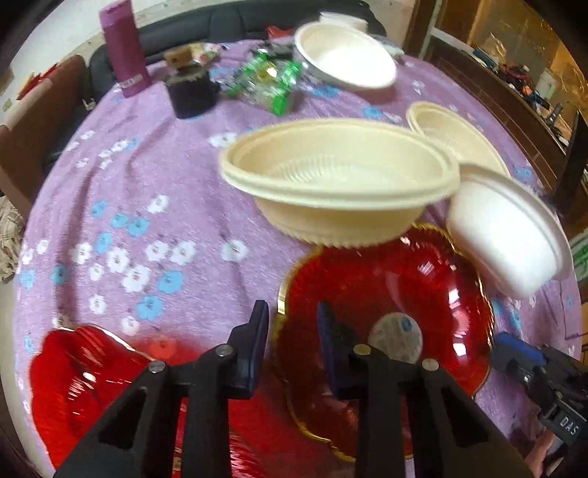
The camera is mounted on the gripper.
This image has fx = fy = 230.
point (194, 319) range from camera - 5.4 inches
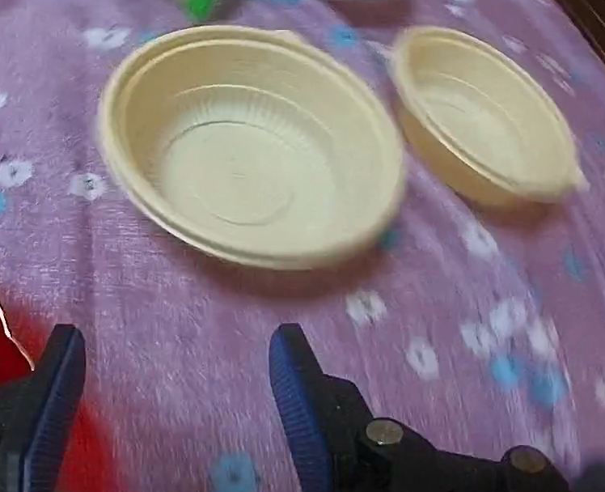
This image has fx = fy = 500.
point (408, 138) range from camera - 11.9 inches
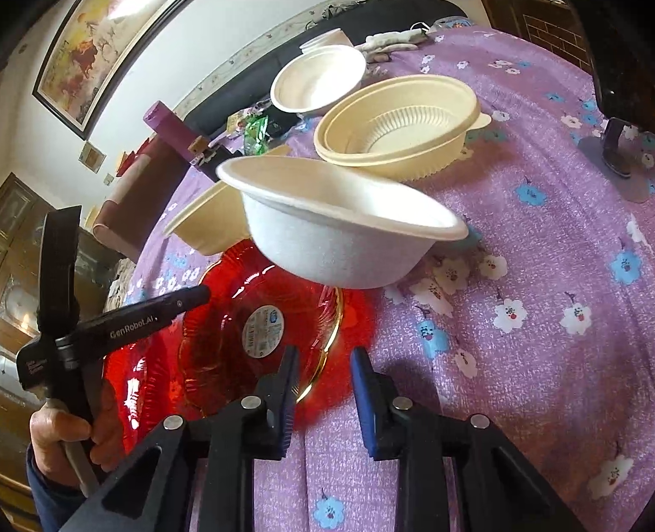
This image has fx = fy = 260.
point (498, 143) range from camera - 6.6 inches
